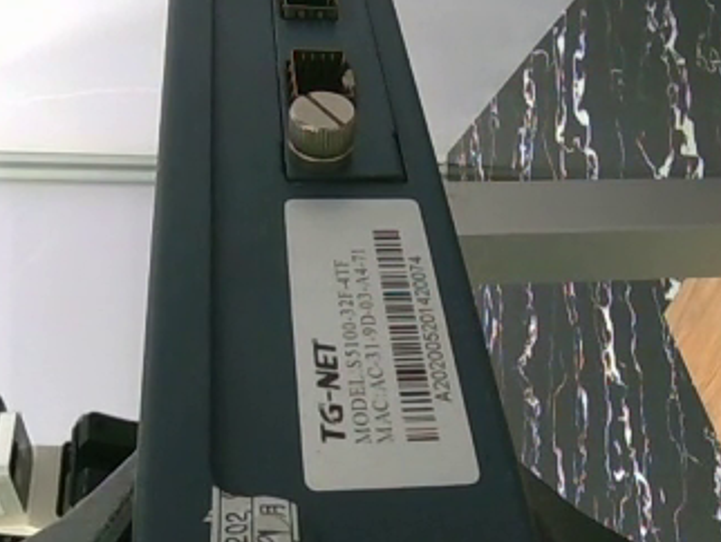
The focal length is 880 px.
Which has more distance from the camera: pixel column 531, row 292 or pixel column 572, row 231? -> pixel column 531, row 292
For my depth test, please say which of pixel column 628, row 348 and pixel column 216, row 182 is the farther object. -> pixel column 628, row 348
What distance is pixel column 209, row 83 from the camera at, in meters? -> approx. 0.142 m
